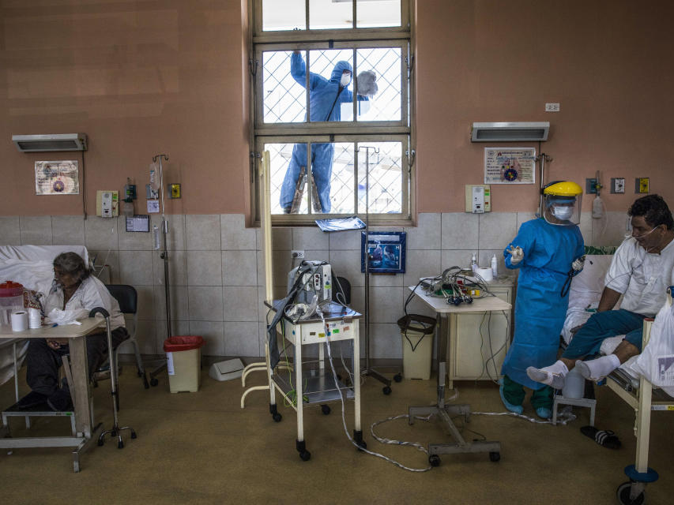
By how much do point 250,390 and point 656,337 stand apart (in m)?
2.32

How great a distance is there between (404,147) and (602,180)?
61.3 inches

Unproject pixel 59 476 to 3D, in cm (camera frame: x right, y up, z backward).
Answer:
(-139, -112, -231)

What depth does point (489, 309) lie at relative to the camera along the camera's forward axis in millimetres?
2551

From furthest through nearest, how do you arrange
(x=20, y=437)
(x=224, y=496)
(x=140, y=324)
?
(x=140, y=324) > (x=20, y=437) > (x=224, y=496)

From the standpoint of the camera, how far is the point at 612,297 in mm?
2752

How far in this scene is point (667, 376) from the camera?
187cm

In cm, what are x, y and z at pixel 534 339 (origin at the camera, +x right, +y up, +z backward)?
(122, -54, -282)

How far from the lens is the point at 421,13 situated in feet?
11.6

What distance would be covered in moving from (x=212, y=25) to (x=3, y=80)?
1.82 metres

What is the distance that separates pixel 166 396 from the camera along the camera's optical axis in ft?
10.8

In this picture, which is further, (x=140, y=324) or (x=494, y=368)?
(x=140, y=324)

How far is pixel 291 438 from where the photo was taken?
2.66 metres

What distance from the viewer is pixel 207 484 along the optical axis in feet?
7.31

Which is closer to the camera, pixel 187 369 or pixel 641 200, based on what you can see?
pixel 641 200

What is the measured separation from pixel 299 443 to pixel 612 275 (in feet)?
6.76

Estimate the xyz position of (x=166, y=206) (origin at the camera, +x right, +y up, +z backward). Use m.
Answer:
(-1.43, 0.39, -3.85)

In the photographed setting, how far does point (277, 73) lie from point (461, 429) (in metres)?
3.12

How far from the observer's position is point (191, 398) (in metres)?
3.25

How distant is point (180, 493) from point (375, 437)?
107 centimetres

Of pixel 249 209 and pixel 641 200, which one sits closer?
pixel 641 200

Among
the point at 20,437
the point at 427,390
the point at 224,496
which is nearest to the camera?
the point at 224,496

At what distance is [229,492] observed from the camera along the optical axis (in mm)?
2163
